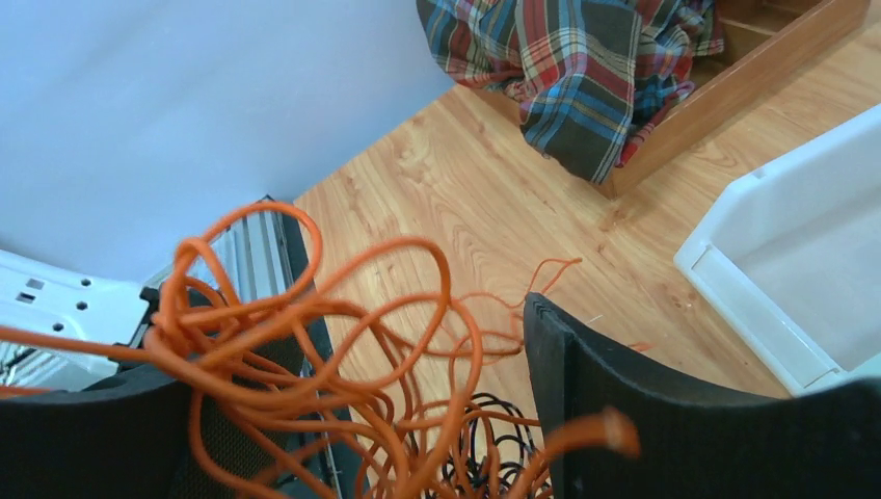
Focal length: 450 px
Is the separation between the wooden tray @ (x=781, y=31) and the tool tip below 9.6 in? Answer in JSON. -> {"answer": false}
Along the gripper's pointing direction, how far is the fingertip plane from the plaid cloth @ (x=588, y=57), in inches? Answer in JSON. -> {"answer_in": 8.9}
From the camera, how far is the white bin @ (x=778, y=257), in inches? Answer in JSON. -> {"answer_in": 12.0}
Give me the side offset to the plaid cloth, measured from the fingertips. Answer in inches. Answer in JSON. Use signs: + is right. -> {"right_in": 4.5}
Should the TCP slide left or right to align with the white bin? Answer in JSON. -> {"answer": "right"}
